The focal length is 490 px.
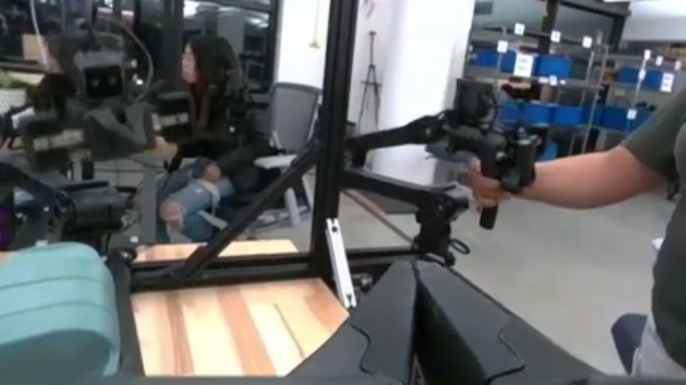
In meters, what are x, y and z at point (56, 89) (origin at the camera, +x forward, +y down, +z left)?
(0.562, -0.117, 0.324)

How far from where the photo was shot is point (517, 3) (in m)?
5.166

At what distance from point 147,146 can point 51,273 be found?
0.975ft

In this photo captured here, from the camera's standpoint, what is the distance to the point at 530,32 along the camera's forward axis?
5.198 m

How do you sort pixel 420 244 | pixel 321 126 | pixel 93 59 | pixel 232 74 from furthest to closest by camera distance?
pixel 232 74 > pixel 420 244 > pixel 321 126 > pixel 93 59

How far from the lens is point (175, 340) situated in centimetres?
63.5

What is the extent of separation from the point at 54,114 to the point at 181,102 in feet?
0.458

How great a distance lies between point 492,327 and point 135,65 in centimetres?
61.1

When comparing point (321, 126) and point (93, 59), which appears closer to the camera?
point (93, 59)

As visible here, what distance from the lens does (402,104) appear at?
4793 millimetres

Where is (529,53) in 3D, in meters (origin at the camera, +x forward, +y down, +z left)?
(5.068, -1.480, -1.987)

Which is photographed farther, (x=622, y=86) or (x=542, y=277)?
(x=622, y=86)

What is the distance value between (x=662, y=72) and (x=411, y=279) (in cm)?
619.9

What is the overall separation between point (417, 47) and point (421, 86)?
1.241ft

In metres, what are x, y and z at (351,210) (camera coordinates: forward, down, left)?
(4.136, 0.154, -0.076)

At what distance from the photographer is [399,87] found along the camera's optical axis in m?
4.800

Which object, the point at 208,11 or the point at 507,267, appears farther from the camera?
the point at 208,11

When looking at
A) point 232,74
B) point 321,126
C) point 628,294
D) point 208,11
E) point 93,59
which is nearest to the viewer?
point 93,59

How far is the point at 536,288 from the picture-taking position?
2988 mm

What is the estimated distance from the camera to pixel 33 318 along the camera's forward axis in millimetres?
247

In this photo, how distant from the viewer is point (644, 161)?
0.719 m

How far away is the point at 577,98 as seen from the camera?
205.13 inches

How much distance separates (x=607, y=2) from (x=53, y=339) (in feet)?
20.009
